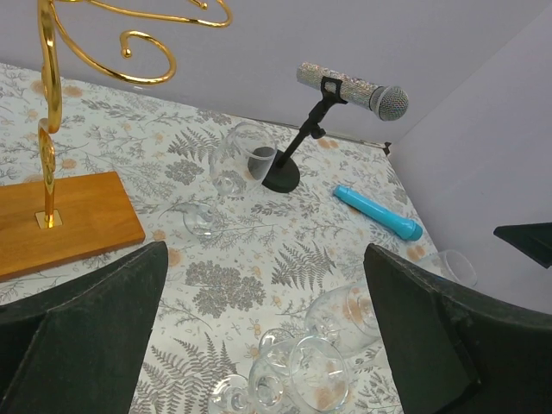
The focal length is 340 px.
### How much distance separates the camera from the silver microphone at [354, 88]?
Roughly 52.7 centimetres

### What is the direct line distance between the silver microphone at [354, 88] and the spot at pixel [291, 194]?
Roughly 25.8 centimetres

### what is distance of the spot at pixel [32, 190] to the camera
Roughly 43.8 centimetres

### How far off is the spot at pixel [448, 322] from the spot at pixel [344, 63]?
Roughly 78.0 centimetres

### How far is it from the spot at pixel [304, 72] over to the spot at pixel [21, 336]?
Roughly 62.2 centimetres

### What's the depth of the spot at pixel [344, 63] in this frame?
Roughly 76.1 centimetres

### Looking at this photo, is the spot at pixel [291, 194] farther from the camera than the spot at pixel [96, 115]? Reply YES or NO.
YES

### I'd like the distance from the camera to the spot at pixel [448, 322].
Roughly 8.1 centimetres

